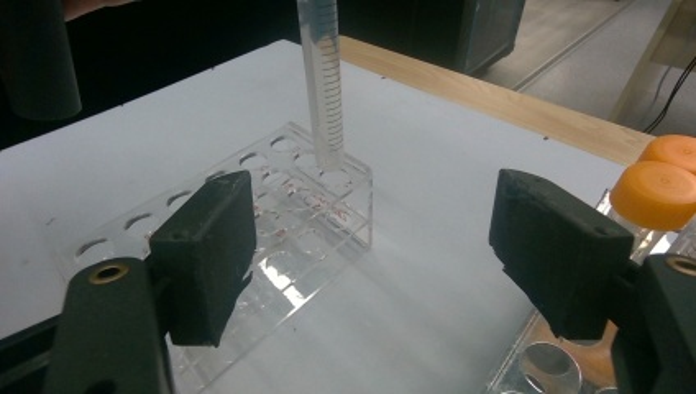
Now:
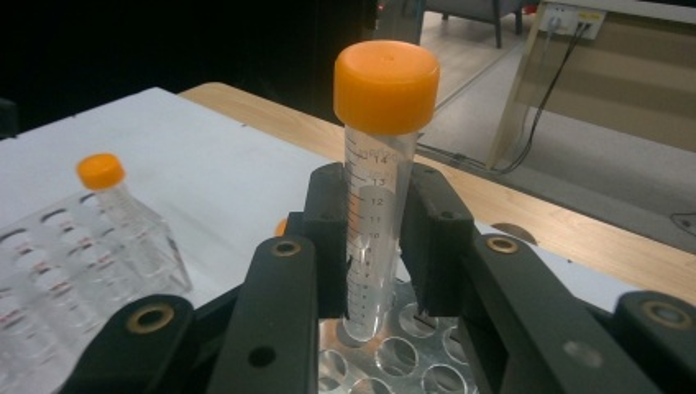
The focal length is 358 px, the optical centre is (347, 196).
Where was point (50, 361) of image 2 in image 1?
[255, 309]
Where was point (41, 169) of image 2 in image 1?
[195, 118]
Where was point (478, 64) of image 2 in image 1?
[590, 20]
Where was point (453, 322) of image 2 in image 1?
out of view
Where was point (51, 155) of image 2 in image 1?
[201, 105]
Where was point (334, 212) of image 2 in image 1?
moved
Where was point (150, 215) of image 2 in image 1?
[353, 163]
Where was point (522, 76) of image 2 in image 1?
[668, 28]
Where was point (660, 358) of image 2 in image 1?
on the gripper
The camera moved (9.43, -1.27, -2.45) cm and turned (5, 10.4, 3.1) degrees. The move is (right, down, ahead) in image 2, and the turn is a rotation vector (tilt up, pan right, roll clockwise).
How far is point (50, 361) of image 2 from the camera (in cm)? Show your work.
In image 1: (255, 309)
Lens distortion: small
Corrected for the turn = (255, 309) rotated by (-5, -10.4, -3.1) degrees = (185, 361)
Shift in x = 185 − 50 = 135 px
Pixels from centre = 185 − 347 = -162 px
Depth = (focal length × move right − pixels from centre × move ahead) / shift = (358 × 9.43 − (-162) × (-2.45)) / 135 = (3375.94 − 396.9) / 135 = 2979.04 / 135 = 22.1 cm
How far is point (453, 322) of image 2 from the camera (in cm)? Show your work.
In image 1: out of view, so can't triangulate
Estimated depth ≈ 17.9 cm
